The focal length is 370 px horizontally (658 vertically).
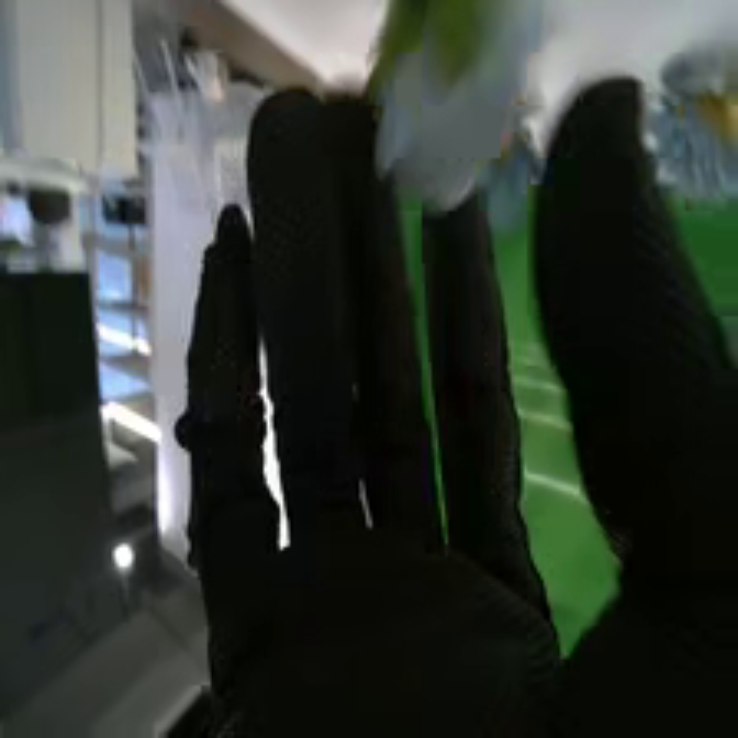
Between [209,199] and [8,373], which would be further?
[209,199]

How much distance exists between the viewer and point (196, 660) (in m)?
2.731

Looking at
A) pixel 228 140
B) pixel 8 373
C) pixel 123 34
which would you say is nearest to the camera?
pixel 8 373

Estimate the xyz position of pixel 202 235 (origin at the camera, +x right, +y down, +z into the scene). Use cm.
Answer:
(-129.0, -55.9, 281.6)

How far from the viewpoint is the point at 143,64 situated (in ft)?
8.937

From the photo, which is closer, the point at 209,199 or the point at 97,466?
the point at 97,466

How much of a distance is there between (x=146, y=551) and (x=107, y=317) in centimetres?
194.2

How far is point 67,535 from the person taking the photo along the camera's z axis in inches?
27.42

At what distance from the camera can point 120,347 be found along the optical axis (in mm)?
4375

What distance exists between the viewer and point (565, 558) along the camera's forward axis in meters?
1.221

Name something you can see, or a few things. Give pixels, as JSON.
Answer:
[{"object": "blurred pale flower", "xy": [453, 133]}]

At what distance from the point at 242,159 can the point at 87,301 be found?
2016 mm

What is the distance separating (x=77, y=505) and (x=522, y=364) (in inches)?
46.85

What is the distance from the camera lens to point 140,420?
415.2cm

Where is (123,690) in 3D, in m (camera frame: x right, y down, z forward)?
(-1.821, 1.334, 2.697)

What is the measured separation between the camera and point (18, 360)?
622mm

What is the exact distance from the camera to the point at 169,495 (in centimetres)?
320.7

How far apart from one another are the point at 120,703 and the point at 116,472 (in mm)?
1783
